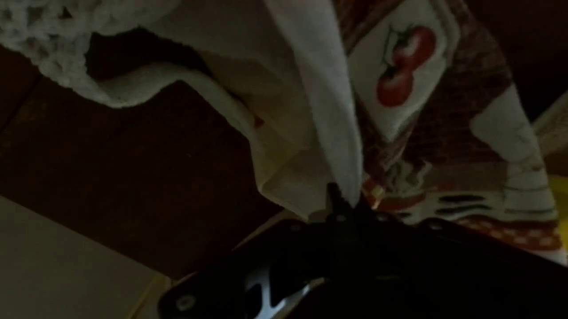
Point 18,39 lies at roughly 0.155 m from the camera.
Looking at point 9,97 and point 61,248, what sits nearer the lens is point 9,97.
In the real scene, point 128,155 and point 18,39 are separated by 0.136 m, point to point.
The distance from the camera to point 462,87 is 0.176 m.
